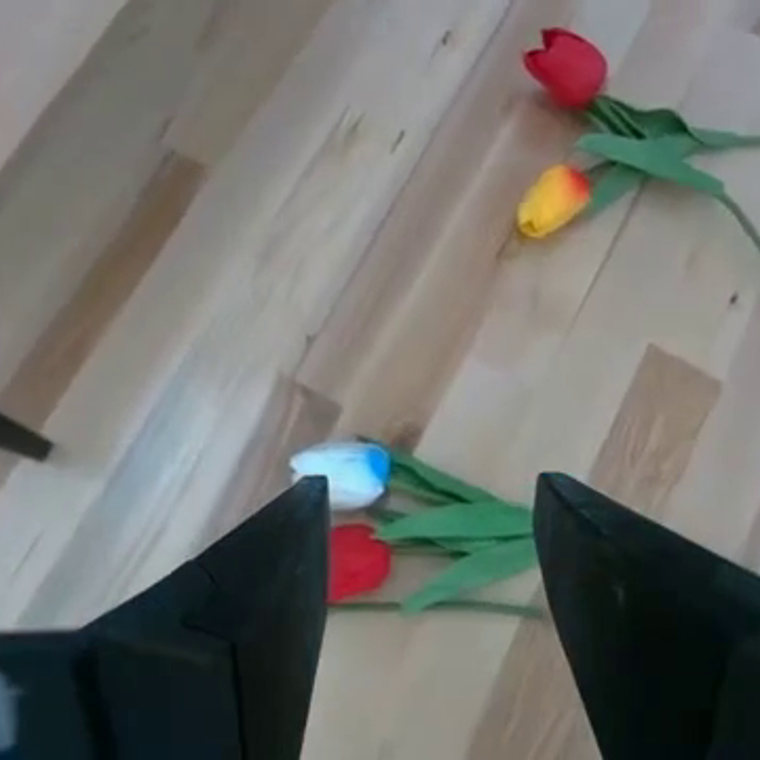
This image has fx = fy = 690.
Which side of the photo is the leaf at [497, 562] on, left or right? right
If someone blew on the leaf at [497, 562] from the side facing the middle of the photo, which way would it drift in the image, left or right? right
